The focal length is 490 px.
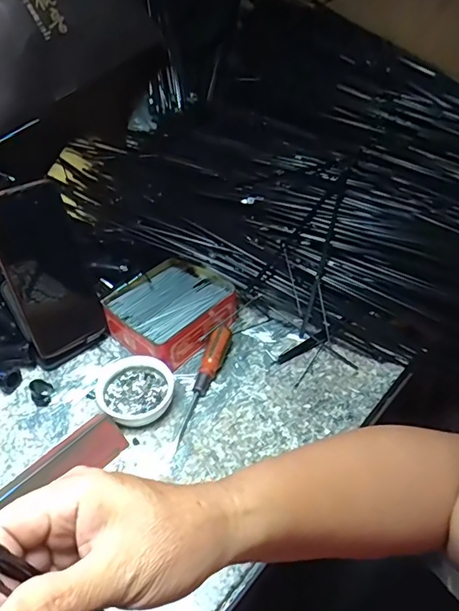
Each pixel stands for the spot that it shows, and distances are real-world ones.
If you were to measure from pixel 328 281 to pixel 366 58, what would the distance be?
1.122 ft

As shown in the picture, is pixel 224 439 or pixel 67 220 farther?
pixel 67 220

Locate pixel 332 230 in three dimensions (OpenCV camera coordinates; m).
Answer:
(0.119, -0.086, 0.562)

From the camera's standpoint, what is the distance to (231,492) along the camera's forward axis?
25.9 centimetres

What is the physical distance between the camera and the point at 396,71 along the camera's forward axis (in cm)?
66.5

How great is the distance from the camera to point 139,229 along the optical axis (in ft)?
1.939

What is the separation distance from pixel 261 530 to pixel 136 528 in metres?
0.070

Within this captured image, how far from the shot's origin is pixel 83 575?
7.89 inches

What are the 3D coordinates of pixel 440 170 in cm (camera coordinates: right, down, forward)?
(25.3, -16.2, 58.5)

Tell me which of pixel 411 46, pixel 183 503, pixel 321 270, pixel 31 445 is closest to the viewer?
pixel 183 503

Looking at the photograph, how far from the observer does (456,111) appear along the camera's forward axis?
2.027ft

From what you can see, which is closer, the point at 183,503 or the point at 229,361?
the point at 183,503

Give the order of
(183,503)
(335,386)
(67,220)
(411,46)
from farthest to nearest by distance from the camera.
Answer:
(411,46) → (67,220) → (335,386) → (183,503)

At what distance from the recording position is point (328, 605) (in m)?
0.524

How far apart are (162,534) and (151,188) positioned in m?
0.485

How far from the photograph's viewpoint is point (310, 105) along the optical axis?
69.0cm

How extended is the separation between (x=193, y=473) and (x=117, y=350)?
0.173 m

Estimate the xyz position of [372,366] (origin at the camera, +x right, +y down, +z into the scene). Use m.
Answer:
(0.153, 0.065, 0.521)

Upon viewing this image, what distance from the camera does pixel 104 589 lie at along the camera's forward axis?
0.201m

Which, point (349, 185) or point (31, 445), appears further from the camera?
point (349, 185)

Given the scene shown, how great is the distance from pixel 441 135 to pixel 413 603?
0.546 m

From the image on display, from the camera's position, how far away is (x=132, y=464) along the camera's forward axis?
0.436 m

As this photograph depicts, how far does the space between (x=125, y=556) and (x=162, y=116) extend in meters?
0.672
